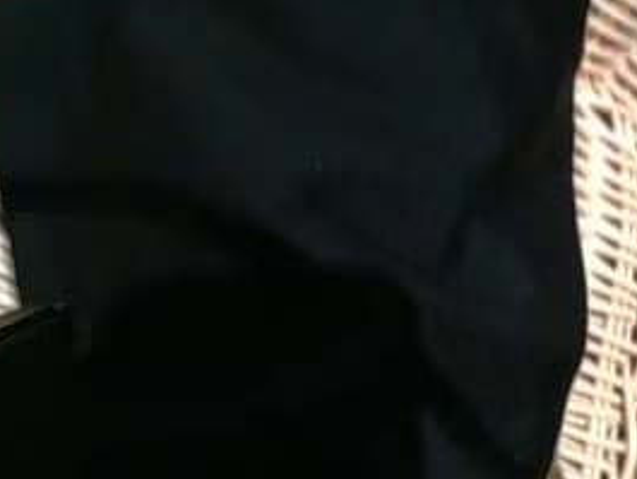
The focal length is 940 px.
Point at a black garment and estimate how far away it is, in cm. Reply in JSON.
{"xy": [263, 321], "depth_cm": 13.8}
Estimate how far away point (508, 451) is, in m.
0.144
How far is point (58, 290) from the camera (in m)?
0.151
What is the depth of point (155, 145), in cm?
14.3
